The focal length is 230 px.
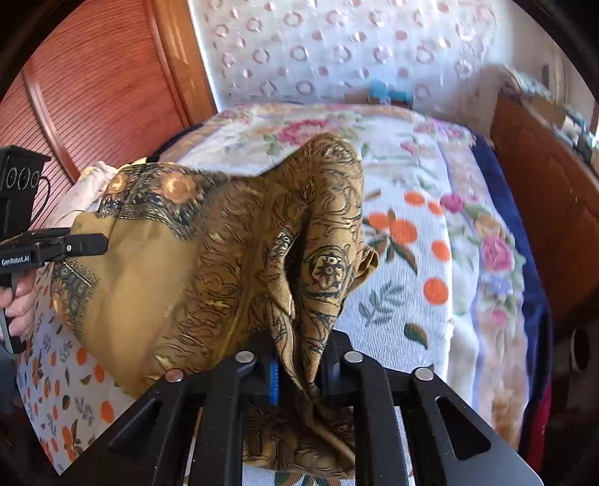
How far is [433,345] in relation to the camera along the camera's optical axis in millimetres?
127

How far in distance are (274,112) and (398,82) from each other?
1015 mm

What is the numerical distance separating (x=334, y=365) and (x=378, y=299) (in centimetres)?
9.1

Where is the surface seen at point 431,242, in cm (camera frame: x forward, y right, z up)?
(17.8, 11.5, 1.1)

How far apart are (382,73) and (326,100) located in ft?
1.688

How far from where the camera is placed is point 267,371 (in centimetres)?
7.3

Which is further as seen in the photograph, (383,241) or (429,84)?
(429,84)

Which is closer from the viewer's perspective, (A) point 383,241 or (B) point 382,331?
(B) point 382,331

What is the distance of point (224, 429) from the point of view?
0.044 metres

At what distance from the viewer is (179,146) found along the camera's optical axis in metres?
0.855

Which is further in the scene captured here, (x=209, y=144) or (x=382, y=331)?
(x=209, y=144)

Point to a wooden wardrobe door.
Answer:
(94, 92)

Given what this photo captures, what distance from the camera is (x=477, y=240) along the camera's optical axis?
0.481 metres

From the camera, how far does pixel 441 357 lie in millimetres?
121

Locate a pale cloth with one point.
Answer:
[89,183]

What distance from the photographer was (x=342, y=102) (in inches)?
60.53

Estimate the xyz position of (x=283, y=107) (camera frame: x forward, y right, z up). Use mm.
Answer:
(1085, -91, 807)

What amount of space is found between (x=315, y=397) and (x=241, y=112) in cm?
134.5

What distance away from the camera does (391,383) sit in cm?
6.8
